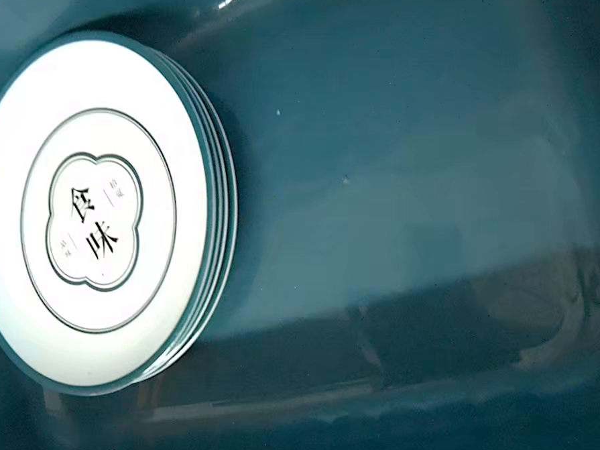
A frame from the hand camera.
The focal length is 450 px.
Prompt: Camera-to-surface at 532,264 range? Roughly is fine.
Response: approximately 0.20 meters

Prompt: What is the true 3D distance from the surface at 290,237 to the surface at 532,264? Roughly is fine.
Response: approximately 0.11 meters

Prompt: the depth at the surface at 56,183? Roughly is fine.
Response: approximately 0.25 meters

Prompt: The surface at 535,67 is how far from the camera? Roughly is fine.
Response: approximately 0.20 meters

